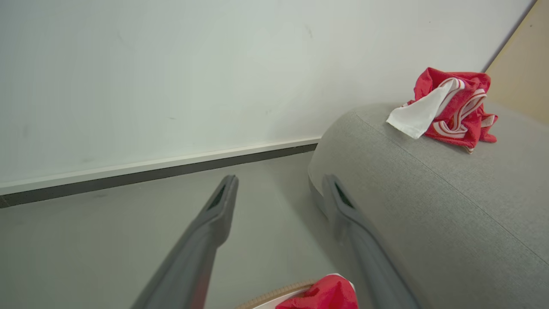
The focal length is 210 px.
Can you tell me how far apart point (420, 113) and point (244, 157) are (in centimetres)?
51.9

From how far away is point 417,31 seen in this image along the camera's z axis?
0.724 m

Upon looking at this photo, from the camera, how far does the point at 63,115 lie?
1.314 feet

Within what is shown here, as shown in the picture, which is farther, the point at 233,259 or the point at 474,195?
the point at 233,259

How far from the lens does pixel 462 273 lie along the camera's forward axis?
312mm

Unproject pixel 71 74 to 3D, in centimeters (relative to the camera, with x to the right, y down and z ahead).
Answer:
(-37.6, -16.4, 36.7)

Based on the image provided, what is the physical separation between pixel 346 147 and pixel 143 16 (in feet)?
1.562

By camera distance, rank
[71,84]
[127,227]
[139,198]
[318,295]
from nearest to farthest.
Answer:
[318,295] < [71,84] < [127,227] < [139,198]

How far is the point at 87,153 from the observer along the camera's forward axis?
472 millimetres

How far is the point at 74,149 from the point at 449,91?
76.9 centimetres

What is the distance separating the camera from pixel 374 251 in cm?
6.4

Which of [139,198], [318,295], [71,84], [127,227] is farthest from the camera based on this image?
[139,198]

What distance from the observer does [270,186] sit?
2.259 feet

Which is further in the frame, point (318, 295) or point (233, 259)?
point (233, 259)

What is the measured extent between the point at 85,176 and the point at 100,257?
20.1 centimetres

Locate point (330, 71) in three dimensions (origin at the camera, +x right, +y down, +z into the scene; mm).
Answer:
(180, -295, 665)

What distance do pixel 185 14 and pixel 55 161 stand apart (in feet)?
1.410

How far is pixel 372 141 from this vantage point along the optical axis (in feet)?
1.419

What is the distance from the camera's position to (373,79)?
2.592 ft

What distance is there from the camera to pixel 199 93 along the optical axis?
513mm

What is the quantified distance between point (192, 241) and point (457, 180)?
0.431 metres

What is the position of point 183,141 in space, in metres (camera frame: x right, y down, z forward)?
(-0.251, -0.061, 0.579)

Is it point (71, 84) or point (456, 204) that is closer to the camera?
point (456, 204)
